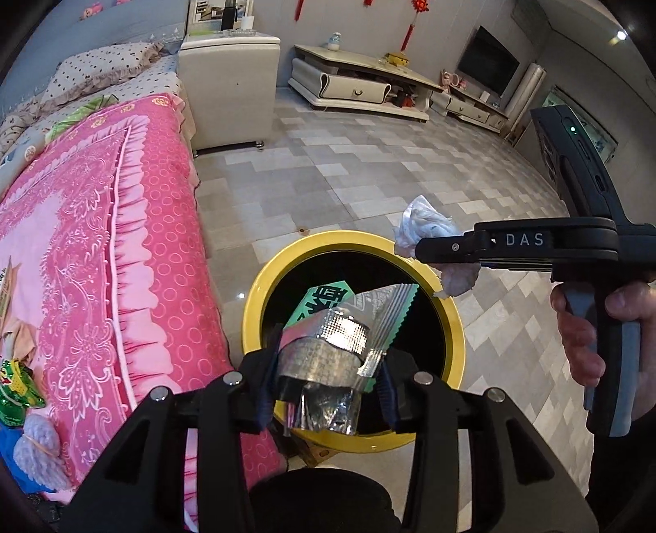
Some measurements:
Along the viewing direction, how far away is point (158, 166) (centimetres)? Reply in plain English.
Approximately 27.9 centimeters.

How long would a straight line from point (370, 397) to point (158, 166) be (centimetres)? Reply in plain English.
Straight line: 41.7 centimeters.

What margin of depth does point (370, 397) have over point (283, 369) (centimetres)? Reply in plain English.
I'd say 17.6 centimeters.

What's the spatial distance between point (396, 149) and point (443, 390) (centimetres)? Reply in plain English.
Close to 175.4 centimeters.

